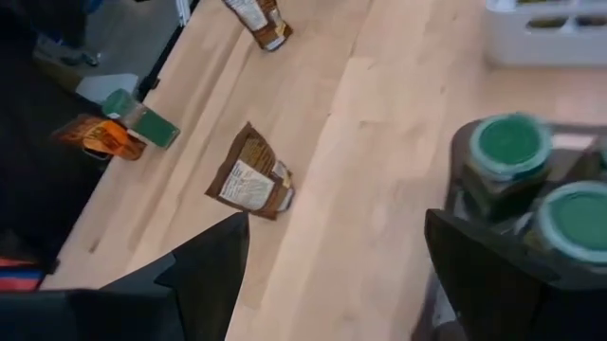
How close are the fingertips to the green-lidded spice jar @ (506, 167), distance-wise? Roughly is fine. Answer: That's about 0.15 m.
